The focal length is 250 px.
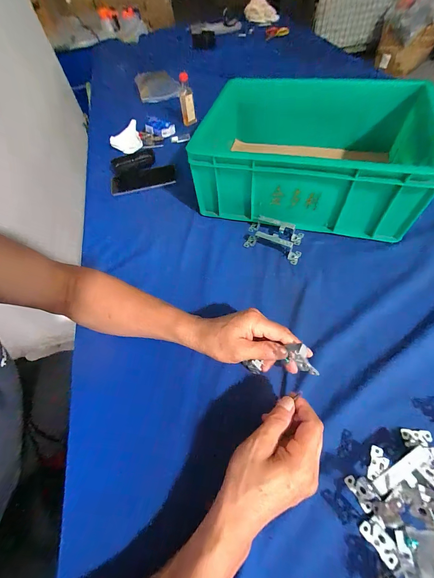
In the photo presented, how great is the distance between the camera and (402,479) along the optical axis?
26.1cm

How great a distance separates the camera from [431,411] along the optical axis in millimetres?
317

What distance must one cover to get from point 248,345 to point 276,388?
8.5 cm

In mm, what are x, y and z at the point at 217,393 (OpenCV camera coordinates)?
(1, 149, 362)

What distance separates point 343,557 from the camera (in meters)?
0.254

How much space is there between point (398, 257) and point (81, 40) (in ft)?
5.675

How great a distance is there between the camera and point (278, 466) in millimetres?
235

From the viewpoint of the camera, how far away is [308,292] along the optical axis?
1.414 ft

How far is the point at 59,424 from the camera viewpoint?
456 millimetres

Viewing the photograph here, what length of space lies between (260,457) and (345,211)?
39.9cm

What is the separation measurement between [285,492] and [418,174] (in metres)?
0.427

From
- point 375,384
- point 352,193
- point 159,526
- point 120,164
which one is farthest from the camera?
point 120,164

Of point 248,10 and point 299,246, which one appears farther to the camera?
point 248,10

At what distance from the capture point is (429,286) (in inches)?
16.16

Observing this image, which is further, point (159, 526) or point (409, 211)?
point (409, 211)

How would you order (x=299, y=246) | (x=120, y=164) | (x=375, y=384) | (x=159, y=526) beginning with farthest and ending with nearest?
(x=120, y=164) > (x=299, y=246) > (x=375, y=384) > (x=159, y=526)

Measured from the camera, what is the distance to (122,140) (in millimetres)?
659

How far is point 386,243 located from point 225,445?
0.434m

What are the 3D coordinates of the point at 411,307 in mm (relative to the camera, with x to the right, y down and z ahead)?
(303, 29, 395)

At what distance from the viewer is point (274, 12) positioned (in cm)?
111.4

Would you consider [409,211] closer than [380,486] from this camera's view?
No

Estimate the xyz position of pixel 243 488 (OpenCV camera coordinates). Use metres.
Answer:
(0.025, 0.185, 0.235)

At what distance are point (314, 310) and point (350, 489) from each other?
230mm
